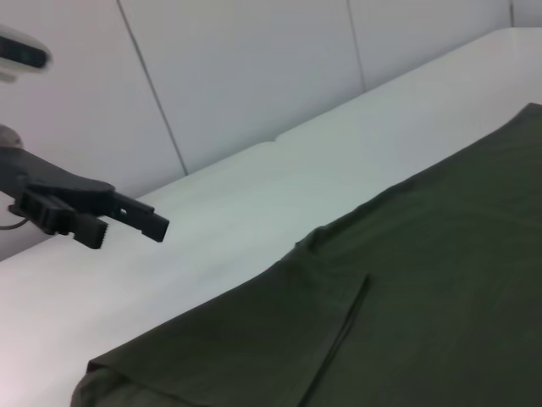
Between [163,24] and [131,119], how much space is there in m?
0.15

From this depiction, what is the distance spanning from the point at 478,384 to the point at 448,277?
116mm

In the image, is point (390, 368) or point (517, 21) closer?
point (390, 368)

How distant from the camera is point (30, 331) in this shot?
55.8cm

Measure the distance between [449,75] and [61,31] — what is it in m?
0.64

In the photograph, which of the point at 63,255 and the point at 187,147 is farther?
the point at 187,147

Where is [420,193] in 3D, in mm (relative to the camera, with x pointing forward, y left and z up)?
(580, -163, 12)

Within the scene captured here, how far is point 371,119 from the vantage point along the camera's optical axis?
2.761 ft

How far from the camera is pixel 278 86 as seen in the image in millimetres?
890

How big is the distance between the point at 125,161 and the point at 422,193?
1.538ft

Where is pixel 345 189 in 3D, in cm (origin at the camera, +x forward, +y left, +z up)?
(64.5, -8.7, 1.9)

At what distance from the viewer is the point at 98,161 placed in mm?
796

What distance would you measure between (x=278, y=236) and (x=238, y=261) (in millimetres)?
57

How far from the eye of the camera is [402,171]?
64.3 centimetres

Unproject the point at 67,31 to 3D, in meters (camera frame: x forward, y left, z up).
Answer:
(0.713, 0.287, 0.238)

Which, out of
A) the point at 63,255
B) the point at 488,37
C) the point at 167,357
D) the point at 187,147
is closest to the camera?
the point at 167,357

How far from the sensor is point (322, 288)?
474 mm

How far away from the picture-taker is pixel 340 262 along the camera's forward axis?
1.647 ft

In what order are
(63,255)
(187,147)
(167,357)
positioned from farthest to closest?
(187,147) → (63,255) → (167,357)

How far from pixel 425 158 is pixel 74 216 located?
1.443ft

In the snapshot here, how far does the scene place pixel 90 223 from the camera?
0.40m

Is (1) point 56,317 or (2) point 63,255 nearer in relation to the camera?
(1) point 56,317

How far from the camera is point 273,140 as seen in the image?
923 mm
